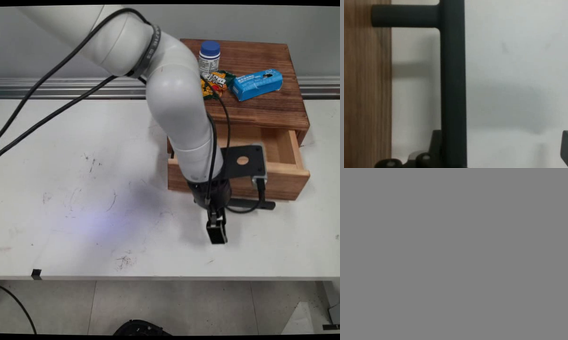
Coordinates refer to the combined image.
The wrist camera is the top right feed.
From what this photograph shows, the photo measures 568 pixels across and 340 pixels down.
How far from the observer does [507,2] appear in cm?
23.0

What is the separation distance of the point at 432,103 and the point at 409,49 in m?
0.050

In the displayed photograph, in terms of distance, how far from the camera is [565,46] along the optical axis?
230mm

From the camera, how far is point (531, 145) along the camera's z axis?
0.232 metres

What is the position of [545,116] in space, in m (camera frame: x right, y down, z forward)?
(0.078, 0.029, 0.231)

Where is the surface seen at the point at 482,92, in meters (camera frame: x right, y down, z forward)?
(0.023, 0.007, 0.230)

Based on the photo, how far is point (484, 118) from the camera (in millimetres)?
230

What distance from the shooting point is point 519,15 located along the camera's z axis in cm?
23.0

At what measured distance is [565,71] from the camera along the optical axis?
0.231 meters

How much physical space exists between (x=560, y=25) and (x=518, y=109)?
8.0 centimetres

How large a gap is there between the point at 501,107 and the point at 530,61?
4.7 cm

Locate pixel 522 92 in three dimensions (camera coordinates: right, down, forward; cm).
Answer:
(5.8, 0.8, 23.0)

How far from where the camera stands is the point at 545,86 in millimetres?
231

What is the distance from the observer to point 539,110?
231 millimetres

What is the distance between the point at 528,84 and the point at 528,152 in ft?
0.198

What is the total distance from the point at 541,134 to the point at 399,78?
0.131 metres

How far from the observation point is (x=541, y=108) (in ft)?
0.758

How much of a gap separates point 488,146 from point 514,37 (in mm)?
97
